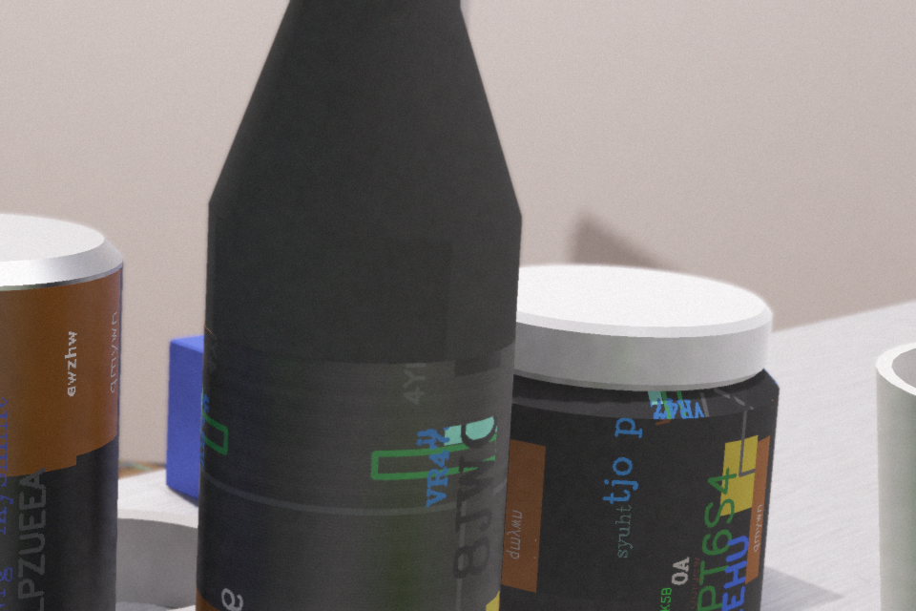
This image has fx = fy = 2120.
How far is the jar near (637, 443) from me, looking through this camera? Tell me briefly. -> Roughly 0.48 m from the viewpoint.
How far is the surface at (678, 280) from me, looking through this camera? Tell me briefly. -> Roughly 0.53 m from the viewpoint.
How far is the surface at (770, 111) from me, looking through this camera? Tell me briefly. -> Roughly 3.32 m from the viewpoint.
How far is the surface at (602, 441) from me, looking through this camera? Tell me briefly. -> Roughly 0.48 m from the viewpoint.
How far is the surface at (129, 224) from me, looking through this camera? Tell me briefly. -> Roughly 3.45 m from the viewpoint.
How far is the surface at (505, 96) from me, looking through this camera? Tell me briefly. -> Roughly 3.35 m from the viewpoint.
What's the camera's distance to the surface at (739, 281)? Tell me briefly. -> It's 3.38 m away.
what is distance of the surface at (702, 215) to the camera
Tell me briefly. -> I'd say 3.36 m.
